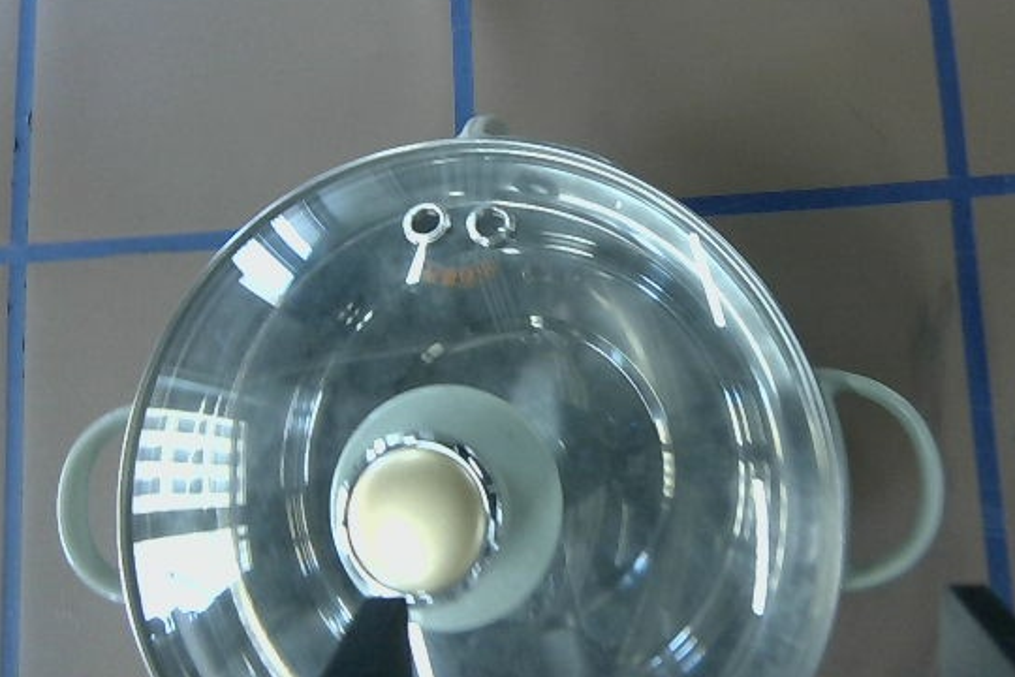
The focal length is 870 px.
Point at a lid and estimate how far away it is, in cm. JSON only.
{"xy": [634, 540], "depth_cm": 36.0}
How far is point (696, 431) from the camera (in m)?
0.35
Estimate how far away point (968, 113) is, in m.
0.42
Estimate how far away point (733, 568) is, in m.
0.32
